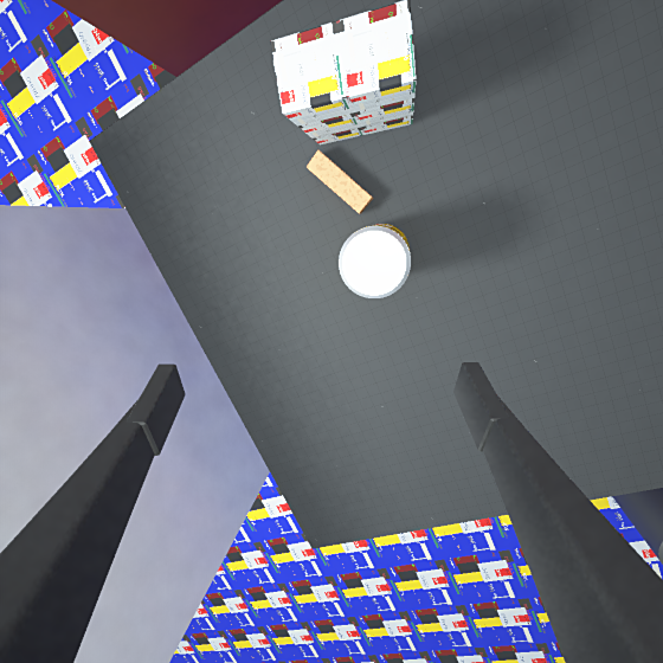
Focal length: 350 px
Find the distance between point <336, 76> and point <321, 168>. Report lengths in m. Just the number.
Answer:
0.129
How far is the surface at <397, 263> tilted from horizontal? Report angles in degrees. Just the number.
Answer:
0
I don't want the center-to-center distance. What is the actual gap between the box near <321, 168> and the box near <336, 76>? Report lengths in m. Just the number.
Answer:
0.008
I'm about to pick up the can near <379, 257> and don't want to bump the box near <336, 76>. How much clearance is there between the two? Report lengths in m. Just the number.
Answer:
0.098
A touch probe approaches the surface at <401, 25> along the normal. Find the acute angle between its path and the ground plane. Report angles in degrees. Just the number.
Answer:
90
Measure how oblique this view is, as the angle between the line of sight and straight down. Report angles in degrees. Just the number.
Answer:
21
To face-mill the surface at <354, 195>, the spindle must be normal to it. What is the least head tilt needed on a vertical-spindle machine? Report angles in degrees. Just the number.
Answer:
0
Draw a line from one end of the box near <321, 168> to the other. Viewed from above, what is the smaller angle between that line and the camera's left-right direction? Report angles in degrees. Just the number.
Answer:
39
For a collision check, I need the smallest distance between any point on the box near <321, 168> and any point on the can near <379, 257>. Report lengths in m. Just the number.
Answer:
0.019
